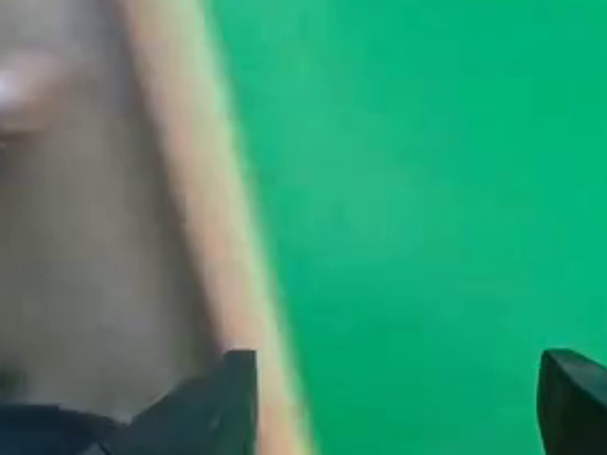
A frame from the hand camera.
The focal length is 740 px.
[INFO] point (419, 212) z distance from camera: 234 mm.
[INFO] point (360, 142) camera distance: 239 mm.
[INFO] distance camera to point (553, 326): 226 mm.
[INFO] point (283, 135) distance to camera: 242 mm.
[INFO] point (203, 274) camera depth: 239 mm.
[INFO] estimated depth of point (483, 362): 226 mm.
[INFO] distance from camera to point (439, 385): 227 mm.
